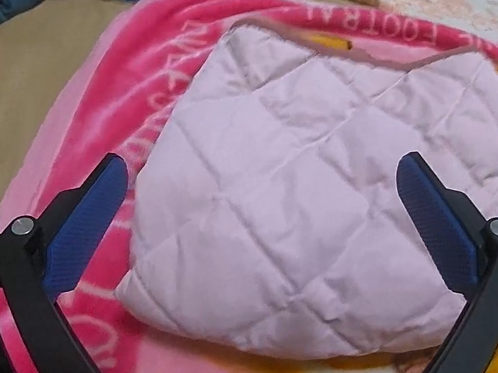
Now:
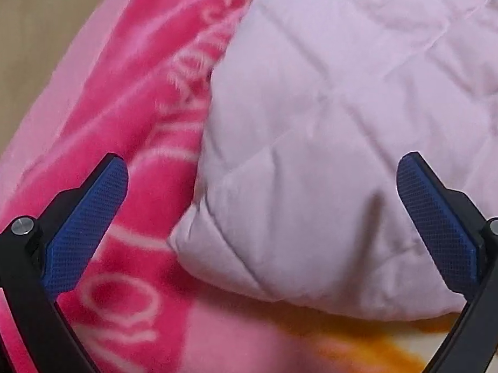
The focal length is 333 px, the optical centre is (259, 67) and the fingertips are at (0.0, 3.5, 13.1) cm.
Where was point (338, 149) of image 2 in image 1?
[222, 235]
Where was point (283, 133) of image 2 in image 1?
[184, 225]
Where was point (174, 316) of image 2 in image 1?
[128, 348]
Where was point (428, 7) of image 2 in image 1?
[331, 99]
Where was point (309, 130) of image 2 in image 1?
[201, 224]
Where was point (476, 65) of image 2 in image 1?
[361, 158]
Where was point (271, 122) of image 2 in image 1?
[175, 216]
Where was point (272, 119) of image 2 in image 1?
[176, 214]
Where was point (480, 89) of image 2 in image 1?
[362, 180]
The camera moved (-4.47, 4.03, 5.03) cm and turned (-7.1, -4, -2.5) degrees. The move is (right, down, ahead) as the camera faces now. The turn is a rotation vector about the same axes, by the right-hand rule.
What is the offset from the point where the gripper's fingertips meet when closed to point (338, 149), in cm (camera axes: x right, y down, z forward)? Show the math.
Same point in image 1: (222, 235)
Lens distortion: too large to triangulate
Depth by eye ≈ 13.5 cm
Right of the camera ≈ 3.3 cm
Down from the camera ≈ 3.5 cm
Offset = (right, down, depth) - fingertips = (3.3, 3.5, 13.5) - (0.0, 3.5, 13.1) = (3.3, 0.0, 0.4) cm
Between the fingers? maybe
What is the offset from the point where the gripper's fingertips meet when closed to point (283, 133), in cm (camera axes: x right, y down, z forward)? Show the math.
Same point in image 1: (184, 225)
Lens distortion: too large to triangulate
Depth by eye ≈ 14.1 cm
Right of the camera = (x - centre x) * depth / focal length = (283 - 259) * 14.1 / 333 = 1.0 cm
Down from the camera = (y - centre y) * depth / focal length = (133 - 67) * 14.1 / 333 = 2.8 cm
Offset = (right, down, depth) - fingertips = (1.0, 2.8, 14.1) - (0.0, 3.5, 13.1) = (1.0, -0.7, 1.0) cm
Between the fingers? maybe
